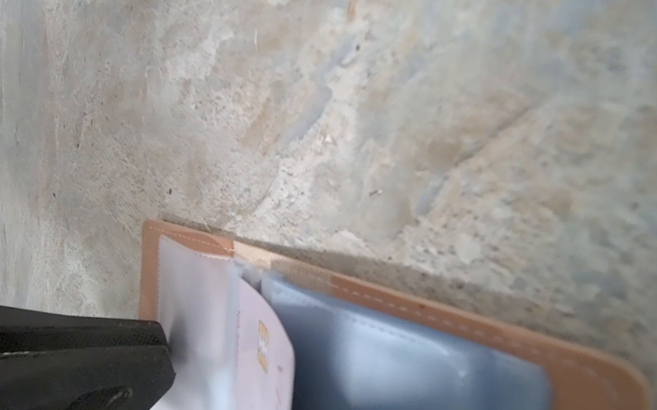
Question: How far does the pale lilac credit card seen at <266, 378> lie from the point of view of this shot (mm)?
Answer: 112 mm

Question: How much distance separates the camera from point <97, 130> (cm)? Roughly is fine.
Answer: 20 cm

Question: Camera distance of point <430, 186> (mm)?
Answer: 86 mm

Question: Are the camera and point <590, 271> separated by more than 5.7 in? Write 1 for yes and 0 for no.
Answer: 0

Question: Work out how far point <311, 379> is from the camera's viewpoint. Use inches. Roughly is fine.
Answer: 4 in

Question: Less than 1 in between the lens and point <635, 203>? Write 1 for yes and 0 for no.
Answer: 0

